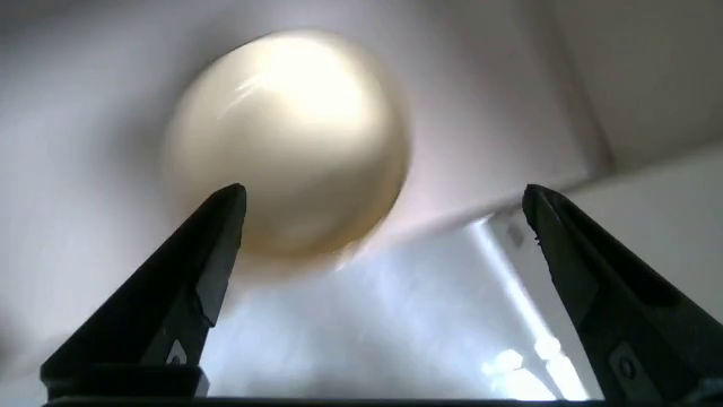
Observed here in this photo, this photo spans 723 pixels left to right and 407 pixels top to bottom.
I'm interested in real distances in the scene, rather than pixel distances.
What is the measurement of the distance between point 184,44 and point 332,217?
17.9cm

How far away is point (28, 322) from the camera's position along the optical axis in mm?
253

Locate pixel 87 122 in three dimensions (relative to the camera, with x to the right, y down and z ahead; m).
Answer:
(-0.208, -0.061, 0.278)

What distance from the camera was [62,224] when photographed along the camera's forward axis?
0.265 metres

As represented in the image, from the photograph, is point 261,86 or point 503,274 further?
point 503,274

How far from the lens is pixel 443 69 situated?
0.804ft

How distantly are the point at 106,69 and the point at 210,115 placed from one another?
0.329 ft

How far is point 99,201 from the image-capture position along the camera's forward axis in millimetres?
265

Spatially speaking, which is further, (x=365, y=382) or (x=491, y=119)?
(x=365, y=382)

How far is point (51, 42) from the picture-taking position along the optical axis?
29.5 cm

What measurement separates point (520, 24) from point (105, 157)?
307 millimetres

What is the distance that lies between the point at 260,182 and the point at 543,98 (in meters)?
0.192

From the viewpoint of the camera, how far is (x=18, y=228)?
0.881ft

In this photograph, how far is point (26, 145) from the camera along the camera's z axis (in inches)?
11.01

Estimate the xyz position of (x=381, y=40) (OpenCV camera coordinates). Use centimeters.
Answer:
(1.5, -11.4, 25.6)

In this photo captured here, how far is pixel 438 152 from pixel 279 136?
0.358ft

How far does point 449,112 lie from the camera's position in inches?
9.43

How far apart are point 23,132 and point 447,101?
322 mm

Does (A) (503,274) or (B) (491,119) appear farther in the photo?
(A) (503,274)

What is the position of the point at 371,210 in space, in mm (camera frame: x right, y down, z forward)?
(8, 5, 235)

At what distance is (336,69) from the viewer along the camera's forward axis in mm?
258
